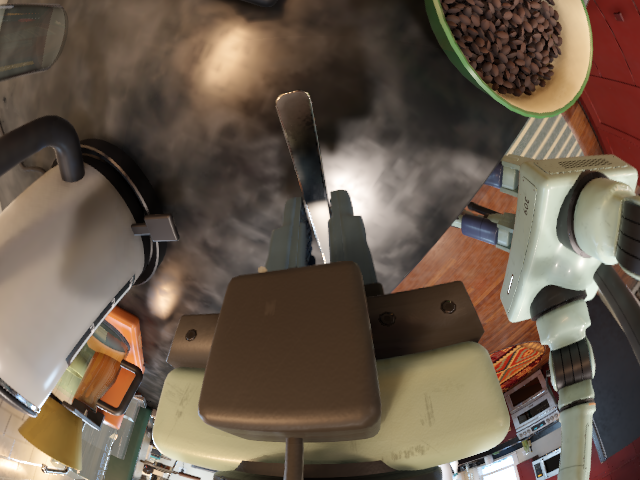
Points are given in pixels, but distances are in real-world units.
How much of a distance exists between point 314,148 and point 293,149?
1.1 cm

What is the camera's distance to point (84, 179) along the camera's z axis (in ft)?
0.493

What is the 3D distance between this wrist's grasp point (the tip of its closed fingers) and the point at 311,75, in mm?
104

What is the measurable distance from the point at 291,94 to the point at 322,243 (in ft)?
0.301

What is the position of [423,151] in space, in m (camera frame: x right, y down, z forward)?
(0.085, -0.073, 0.194)

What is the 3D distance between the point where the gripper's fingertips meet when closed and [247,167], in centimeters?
8.8

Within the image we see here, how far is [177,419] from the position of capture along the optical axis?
0.050m

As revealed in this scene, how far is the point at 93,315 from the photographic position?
0.147m

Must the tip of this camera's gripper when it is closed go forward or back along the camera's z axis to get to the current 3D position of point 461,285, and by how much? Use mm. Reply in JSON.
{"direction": "back", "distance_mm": 88}

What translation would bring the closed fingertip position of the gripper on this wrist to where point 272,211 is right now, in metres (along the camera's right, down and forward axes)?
(-0.042, -0.009, 0.070)

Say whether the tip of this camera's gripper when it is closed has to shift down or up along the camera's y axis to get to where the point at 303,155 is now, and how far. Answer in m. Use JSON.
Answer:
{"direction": "up", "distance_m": 0.027}

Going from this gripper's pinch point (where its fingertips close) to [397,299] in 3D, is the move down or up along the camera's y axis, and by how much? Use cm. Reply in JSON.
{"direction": "down", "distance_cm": 3.3}

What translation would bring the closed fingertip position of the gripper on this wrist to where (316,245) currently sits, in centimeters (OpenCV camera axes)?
(-0.4, 2.2, 9.0)

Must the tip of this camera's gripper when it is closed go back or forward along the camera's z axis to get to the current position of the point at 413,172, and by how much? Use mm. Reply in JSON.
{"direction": "forward", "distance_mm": 48}

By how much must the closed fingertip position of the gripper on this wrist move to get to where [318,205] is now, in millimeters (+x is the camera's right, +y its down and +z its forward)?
(-1, -3, -10)

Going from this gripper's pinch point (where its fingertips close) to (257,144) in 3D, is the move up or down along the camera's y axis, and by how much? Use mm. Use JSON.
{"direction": "up", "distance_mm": 59}

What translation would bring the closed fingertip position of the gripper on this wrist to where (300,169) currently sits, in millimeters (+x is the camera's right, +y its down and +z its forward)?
(-11, -21, -24)

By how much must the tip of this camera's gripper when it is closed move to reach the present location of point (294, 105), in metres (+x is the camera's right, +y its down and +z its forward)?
(-0.012, -0.047, -0.046)

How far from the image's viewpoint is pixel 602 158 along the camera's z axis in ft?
0.917
